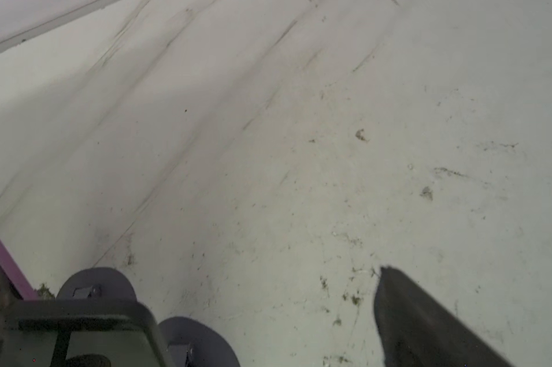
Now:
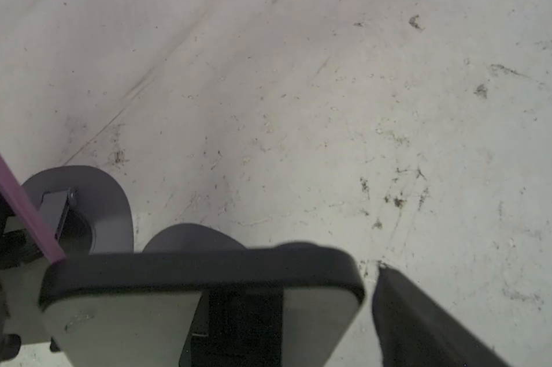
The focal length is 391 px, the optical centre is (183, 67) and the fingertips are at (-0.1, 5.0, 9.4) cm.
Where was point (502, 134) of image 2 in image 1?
[450, 233]
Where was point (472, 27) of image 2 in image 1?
[413, 135]
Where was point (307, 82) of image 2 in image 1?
[272, 193]
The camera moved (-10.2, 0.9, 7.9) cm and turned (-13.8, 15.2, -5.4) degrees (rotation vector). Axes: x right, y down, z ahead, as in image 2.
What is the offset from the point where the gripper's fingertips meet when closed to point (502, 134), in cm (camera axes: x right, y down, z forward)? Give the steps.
Same point in image 1: (450, 233)
Lens distortion: small
Corrected for the turn = (450, 233) rotated by (13.8, -15.2, 5.4) degrees = (297, 133)
Shift in x = 297 - 502 = -205 px
Pixels from centre = 297 - 183 = 114 px
Depth = (focal length × move right - pixels from centre × move ahead) / shift = (391 × (-10.2) - 114 × 7.9) / (-205) = (-3988.2 - 900.6) / (-205) = -4888.8 / (-205) = 23.8 cm
Right of the camera ≈ 19.4 cm
Down from the camera ≈ 3.8 cm
Offset = (right, down, depth) - fingertips = (19.4, 3.8, 23.8) - (-0.1, 5.0, 9.4) = (19.5, -1.2, 14.4) cm
Between the fingers? no
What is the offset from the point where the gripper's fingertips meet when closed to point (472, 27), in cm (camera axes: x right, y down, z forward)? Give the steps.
Same point in image 1: (413, 135)
Lens distortion: small
Corrected for the turn = (413, 135) rotated by (13.8, -15.2, 5.4) degrees = (285, 52)
Shift in x = 285 - 472 = -187 px
Pixels from centre = 285 - 183 = 102 px
Depth = (focal length × move right - pixels from centre × move ahead) / shift = (391 × (-10.2) - 102 × 7.9) / (-187) = (-3988.2 - 805.8) / (-187) = -4794 / (-187) = 25.6 cm
Right of the camera = (x - centre x) × depth / focal length = (472 - 183) × 25.6 / 391 = 18.9 cm
Down from the camera = (y - centre y) × depth / focal length = (27 - 67) × 25.6 / 391 = -2.6 cm
Offset = (right, down, depth) - fingertips = (18.9, -2.6, 25.6) - (-0.1, 5.0, 9.4) = (19.0, -7.6, 16.2) cm
Between the fingers? no
